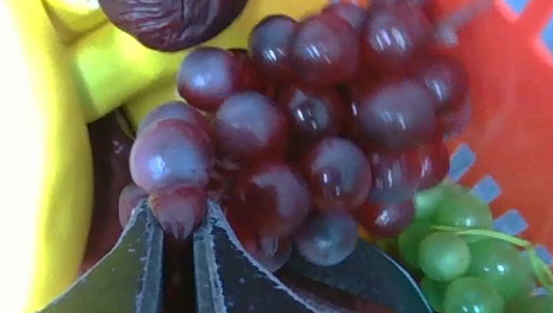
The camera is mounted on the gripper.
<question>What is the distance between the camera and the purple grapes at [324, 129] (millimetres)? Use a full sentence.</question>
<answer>The purple grapes at [324, 129] has a depth from the camera of 169 mm.</answer>
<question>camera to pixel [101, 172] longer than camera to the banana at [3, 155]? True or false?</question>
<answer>true</answer>
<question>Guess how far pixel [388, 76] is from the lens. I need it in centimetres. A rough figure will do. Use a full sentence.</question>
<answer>In camera coordinates, pixel [388, 76] has a depth of 18 cm.</answer>
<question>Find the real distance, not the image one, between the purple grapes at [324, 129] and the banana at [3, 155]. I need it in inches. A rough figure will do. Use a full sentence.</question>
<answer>The segment joining the purple grapes at [324, 129] and the banana at [3, 155] has a length of 4 in.</answer>
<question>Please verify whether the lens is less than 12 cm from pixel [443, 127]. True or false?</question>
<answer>false</answer>
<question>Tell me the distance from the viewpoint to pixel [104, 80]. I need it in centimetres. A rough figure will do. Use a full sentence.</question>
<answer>The camera is separated from pixel [104, 80] by 20 cm.</answer>
